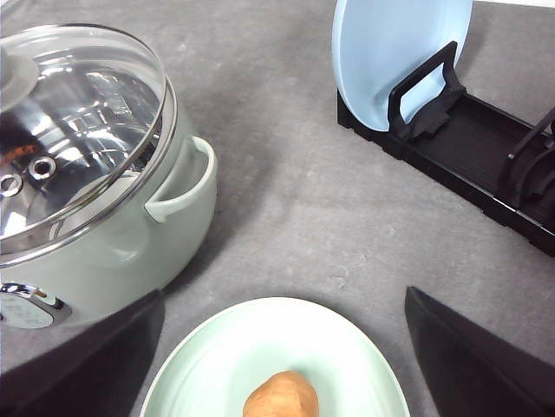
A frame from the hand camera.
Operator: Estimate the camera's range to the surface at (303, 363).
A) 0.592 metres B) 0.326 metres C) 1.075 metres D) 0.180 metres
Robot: B
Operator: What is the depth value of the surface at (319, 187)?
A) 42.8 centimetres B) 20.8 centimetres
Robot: A
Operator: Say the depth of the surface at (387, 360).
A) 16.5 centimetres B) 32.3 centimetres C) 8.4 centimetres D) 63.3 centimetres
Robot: B
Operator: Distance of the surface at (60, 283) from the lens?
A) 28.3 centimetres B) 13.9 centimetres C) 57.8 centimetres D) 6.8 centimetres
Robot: A
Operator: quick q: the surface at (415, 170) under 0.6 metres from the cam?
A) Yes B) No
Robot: A
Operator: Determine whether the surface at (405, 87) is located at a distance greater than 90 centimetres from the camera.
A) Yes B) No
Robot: B
